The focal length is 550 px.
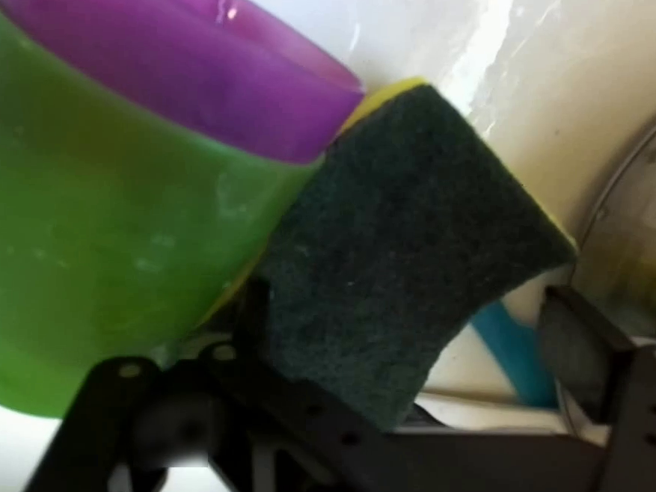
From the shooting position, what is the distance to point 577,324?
140mm

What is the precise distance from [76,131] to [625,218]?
0.156 meters

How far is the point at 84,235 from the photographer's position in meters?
0.097

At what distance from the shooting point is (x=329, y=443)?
0.274ft

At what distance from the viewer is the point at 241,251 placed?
0.116 meters

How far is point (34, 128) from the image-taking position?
3.47 inches

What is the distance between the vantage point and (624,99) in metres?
0.180

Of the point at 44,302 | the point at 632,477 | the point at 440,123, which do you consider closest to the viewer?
the point at 632,477

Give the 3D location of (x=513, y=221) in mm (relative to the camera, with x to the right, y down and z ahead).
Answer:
(48, -6, 145)

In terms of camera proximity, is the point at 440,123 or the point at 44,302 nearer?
the point at 44,302

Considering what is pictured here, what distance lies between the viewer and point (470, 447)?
0.093 m

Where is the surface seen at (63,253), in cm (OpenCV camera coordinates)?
(-4.8, 0.1, 9.8)

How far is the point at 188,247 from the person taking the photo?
104mm

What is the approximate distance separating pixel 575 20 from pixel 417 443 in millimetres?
140

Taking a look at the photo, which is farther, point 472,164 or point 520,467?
point 472,164

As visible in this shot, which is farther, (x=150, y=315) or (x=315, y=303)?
(x=315, y=303)

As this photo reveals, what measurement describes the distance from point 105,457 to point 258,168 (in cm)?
5.6

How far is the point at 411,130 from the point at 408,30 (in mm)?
39

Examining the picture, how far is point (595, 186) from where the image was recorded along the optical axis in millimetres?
189

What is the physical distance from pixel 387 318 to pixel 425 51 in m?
0.078

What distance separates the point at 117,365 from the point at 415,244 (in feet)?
0.258

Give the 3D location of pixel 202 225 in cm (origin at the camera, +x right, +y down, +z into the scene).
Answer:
(-2.4, -0.4, 10.3)

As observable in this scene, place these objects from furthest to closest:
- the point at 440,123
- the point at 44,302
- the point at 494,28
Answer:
1. the point at 494,28
2. the point at 440,123
3. the point at 44,302
